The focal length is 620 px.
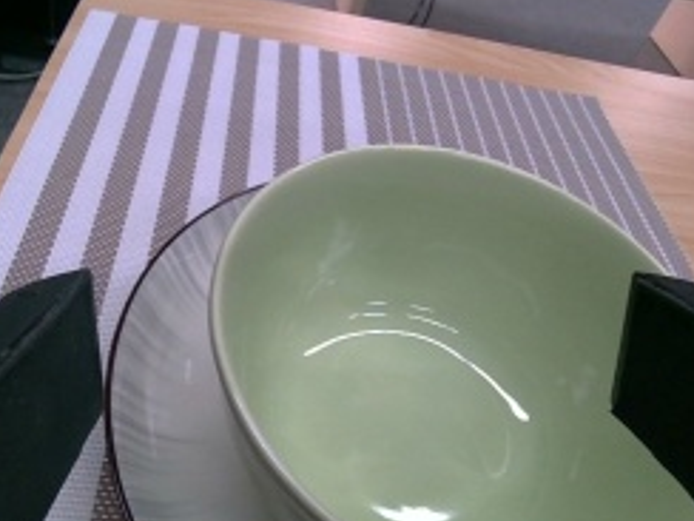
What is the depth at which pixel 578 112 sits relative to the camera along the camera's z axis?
37.5 cm

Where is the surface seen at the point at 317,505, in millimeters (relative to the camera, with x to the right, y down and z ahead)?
(-5, 42, 105)

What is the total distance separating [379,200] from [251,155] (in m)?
0.113

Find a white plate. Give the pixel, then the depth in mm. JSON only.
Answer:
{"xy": [172, 408], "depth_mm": 172}

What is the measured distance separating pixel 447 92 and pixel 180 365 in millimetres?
239

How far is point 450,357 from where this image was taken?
20.9 centimetres

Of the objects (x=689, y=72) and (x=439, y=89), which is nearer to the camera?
(x=439, y=89)

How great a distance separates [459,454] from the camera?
19.2 centimetres

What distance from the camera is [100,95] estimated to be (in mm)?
281

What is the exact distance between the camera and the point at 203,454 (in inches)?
6.72

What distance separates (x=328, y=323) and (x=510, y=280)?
5.8cm

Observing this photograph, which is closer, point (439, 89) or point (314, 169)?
point (314, 169)

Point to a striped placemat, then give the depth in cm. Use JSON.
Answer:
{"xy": [172, 109], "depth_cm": 28.6}

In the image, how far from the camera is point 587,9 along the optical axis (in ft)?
7.414

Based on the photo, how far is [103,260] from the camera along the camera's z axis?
218mm

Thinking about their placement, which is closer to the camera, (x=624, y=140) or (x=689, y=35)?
(x=624, y=140)

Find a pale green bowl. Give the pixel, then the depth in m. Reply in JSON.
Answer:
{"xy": [413, 354], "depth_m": 0.207}

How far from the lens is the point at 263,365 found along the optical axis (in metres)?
0.173

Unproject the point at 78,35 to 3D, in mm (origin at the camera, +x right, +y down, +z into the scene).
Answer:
(-138, -115, 307)

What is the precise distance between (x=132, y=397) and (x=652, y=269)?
0.465ft
